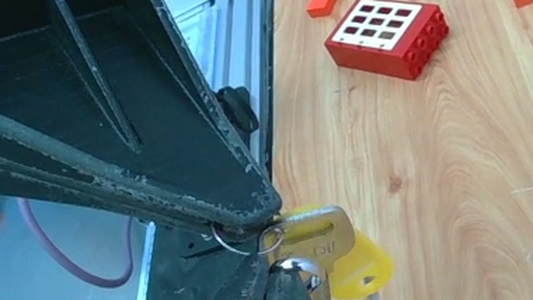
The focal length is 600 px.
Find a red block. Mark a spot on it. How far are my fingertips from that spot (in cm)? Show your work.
Where the fingertips would meet: at (270, 271), depth ≈ 14.9 cm
Red block: at (389, 34), depth ≈ 54.5 cm
Forward = object depth - fingertip depth = 54.5 - 14.9 = 39.6 cm
Right of the fingertips ≈ 9.2 cm
Down from the fingertips ≈ -16.7 cm
Distance = √(forward² + right² + down²) = √(39.6² + 9.2² + (-16.7)²) = 44.0 cm
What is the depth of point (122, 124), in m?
0.15
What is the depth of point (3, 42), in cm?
15.1
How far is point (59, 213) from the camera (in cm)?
70.0
